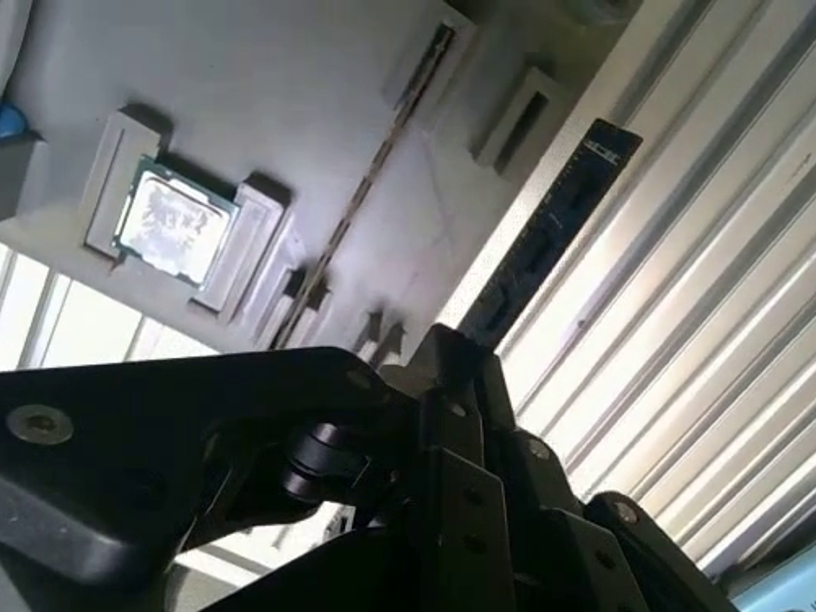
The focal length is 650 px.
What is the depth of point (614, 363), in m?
0.28
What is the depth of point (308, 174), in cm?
23.6
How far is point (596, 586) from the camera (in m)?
0.08
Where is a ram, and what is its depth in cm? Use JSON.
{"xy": [543, 246], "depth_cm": 13.9}
